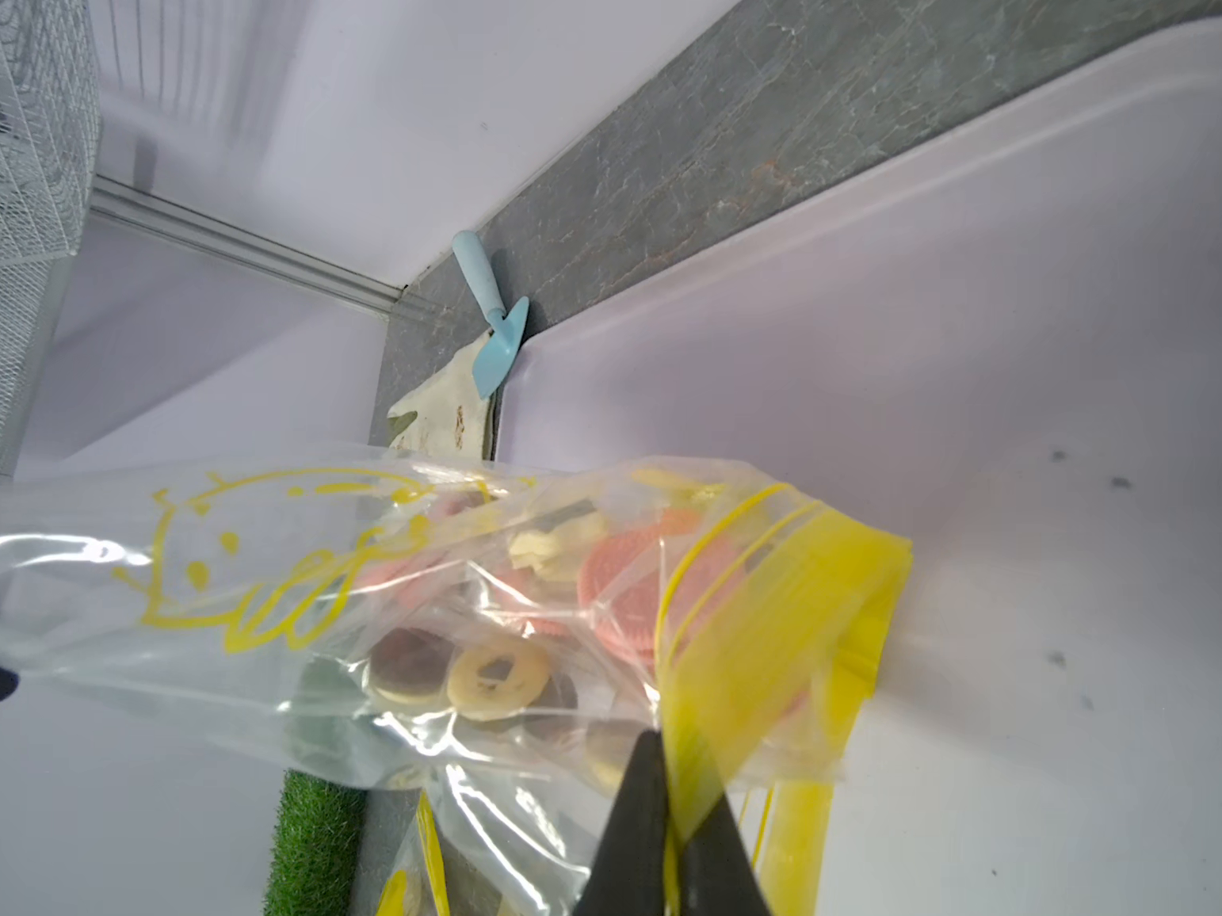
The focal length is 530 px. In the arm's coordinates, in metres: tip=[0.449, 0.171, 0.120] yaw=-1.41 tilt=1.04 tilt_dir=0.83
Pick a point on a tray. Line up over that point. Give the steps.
Tray: at (1052, 329)
Where the gripper would land: (910, 710)
Offset right in the picture ≈ 0.053 m
Offset up in the picture ≈ 0.099 m
Picture right, in the arm's axes = (cos(yaw), sin(yaw)) = (cos(-1.41), sin(-1.41)) = (0.160, -0.987)
Picture up, in the arm's axes = (-sin(yaw), cos(yaw)) = (0.987, 0.160)
Move = offset right · picture right + offset up · picture up = 0.053 · (0.160, -0.987) + 0.099 · (0.987, 0.160) = (0.106, -0.036) m
Target = tip + move = (0.449, 0.171) + (0.106, -0.036) = (0.555, 0.135) m
Distance to move = √(0.106² + (-0.036)²) = 0.112 m
Already lined up (within 0.02 m)? 0.112 ≥ 0.02, so no
